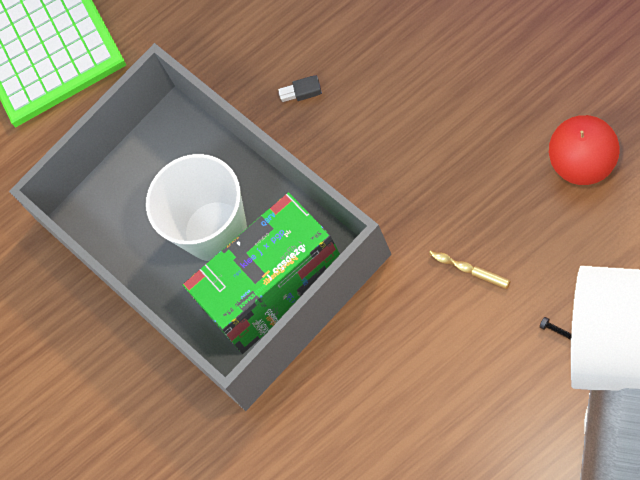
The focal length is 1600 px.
what is distance of the plug at x=301, y=89 to the camera
Answer in cm.
The distance between the lens and the plug at x=301, y=89 is 157cm.
How far back from the lens is point x=254, y=310? Answer in cm.
From the viewpoint of this photo, point x=254, y=310 is 144cm away.
is point x=222, y=210 further away than 70cm from cam
Return a boolean.
True
